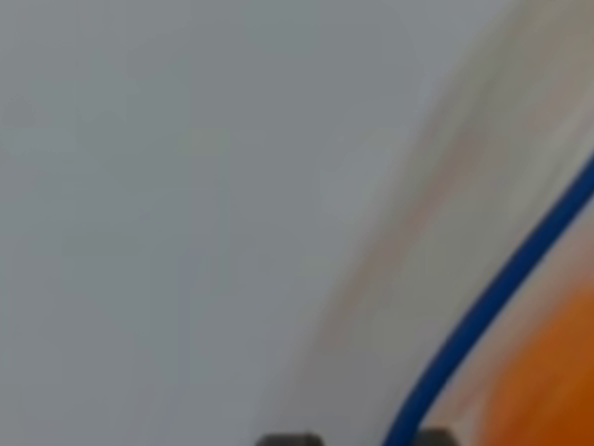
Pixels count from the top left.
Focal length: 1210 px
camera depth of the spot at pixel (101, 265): 11 inches
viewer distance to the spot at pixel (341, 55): 12 inches
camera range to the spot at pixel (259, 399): 11 inches
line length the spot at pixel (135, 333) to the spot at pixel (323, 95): 3 inches
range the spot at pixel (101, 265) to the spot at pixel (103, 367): 1 inch
